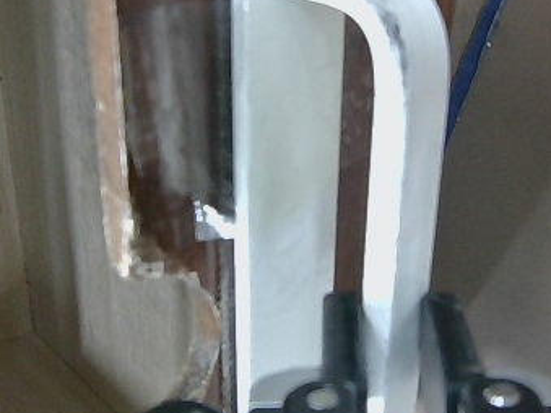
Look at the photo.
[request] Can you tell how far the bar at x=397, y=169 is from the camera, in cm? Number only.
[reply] 12.6
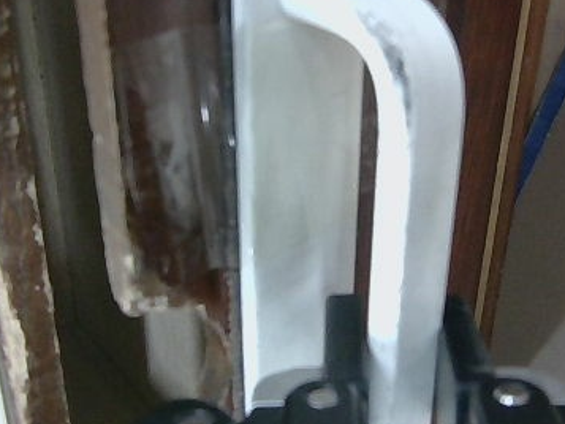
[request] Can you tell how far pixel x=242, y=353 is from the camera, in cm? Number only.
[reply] 15.8
